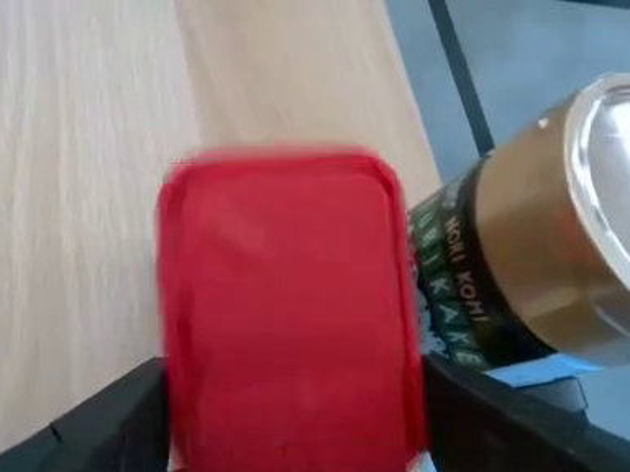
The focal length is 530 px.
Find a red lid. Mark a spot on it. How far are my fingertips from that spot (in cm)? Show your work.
Where the fingertips would meet: at (297, 382), depth ≈ 10.9 cm
Red lid: at (289, 302), depth ≈ 9.2 cm
Ahead = object depth - fingertip depth = 9.2 - 10.9 = -1.7 cm
Right of the fingertips ≈ -0.3 cm
Down from the fingertips ≈ -1.7 cm
Straight-line distance = √(ahead² + right² + down²) = √((-1.7)² + (-0.3)² + (-1.7)²) = 2.4 cm
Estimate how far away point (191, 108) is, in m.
0.20
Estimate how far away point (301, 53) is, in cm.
22.9
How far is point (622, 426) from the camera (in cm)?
145.1
